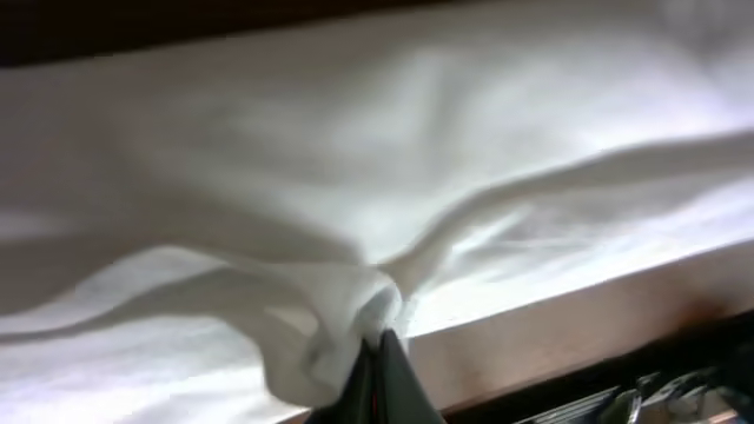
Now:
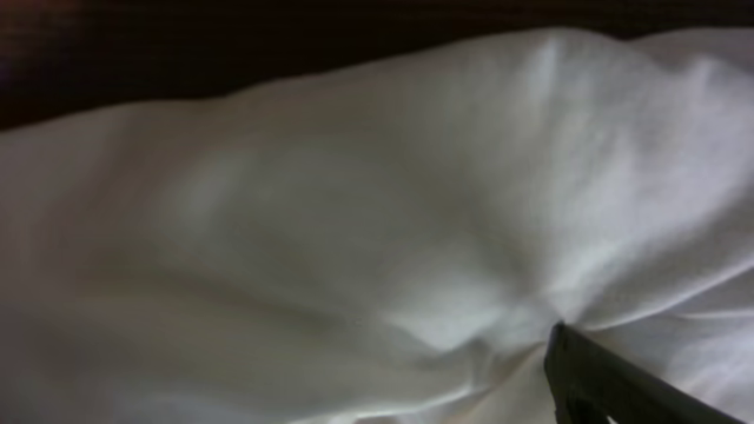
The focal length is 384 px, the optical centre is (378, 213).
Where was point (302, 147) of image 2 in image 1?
out of view
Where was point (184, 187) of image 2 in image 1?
out of view
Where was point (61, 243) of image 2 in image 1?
out of view
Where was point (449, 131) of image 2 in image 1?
out of view
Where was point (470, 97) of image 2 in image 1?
out of view
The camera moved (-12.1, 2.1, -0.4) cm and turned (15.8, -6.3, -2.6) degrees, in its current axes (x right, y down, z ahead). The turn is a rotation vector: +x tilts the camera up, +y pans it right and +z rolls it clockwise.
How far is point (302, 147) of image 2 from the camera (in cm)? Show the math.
Same point in image 1: out of view, so can't triangulate
Depth ≈ 7.6 cm
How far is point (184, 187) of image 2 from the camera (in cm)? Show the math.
Same point in image 1: out of view, so can't triangulate
Depth ≈ 7.3 cm
